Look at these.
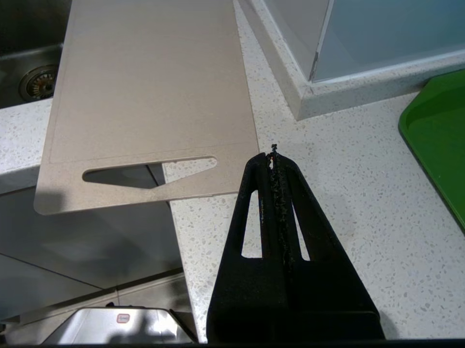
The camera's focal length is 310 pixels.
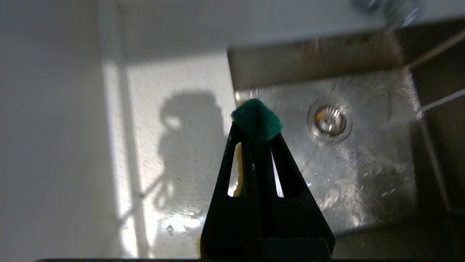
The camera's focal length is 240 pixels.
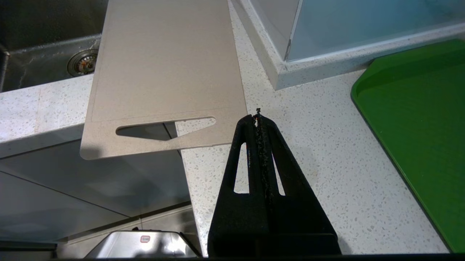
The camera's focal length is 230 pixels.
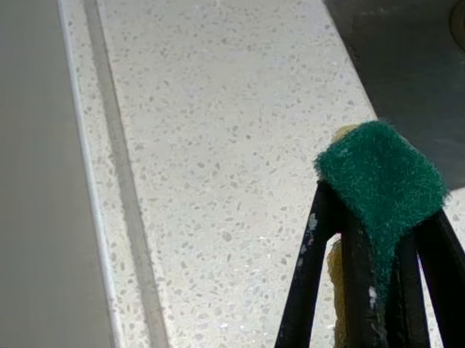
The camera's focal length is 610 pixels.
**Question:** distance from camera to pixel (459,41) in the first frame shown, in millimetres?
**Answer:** 355 mm

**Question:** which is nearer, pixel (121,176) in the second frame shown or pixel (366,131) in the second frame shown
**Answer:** Pixel (121,176) in the second frame shown

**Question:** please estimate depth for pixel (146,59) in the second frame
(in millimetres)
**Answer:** 342 mm

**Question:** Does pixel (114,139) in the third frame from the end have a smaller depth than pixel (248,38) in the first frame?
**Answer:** Yes

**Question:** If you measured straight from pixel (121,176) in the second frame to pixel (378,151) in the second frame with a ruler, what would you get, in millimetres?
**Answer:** 612 mm

